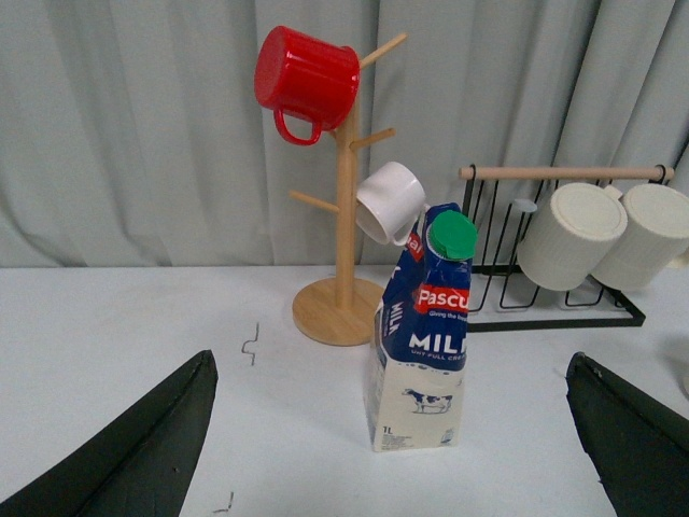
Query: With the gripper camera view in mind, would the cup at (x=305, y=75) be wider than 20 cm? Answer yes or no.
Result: no
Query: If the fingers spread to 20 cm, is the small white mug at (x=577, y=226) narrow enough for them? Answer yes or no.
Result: yes
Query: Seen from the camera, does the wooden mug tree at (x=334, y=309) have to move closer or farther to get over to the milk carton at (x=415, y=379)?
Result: closer
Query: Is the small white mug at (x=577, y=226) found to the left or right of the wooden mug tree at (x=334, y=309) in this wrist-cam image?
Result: right
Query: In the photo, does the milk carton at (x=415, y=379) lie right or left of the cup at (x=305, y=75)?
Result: right
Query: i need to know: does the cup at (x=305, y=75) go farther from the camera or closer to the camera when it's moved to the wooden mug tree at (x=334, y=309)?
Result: farther
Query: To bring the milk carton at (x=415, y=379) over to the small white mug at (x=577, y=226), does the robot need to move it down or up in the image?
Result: up
